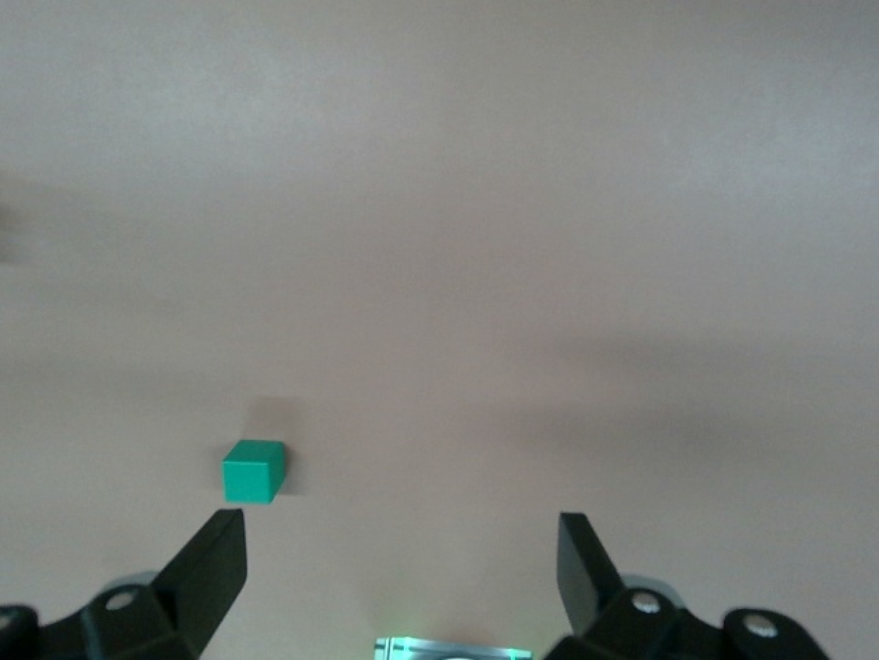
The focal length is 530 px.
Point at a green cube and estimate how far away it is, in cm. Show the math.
Pixel: (254, 466)
Opposite edges: (254, 440), (254, 502)
Size in pixels = 502 - 440 = 62 px
True size ≈ 6.7 cm
Distance from the camera = focal length * true size / size in pixels = 530 * 6.7 / 62 = 57.3 cm
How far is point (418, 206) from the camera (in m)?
0.522
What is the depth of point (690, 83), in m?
0.491
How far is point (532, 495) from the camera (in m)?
0.604
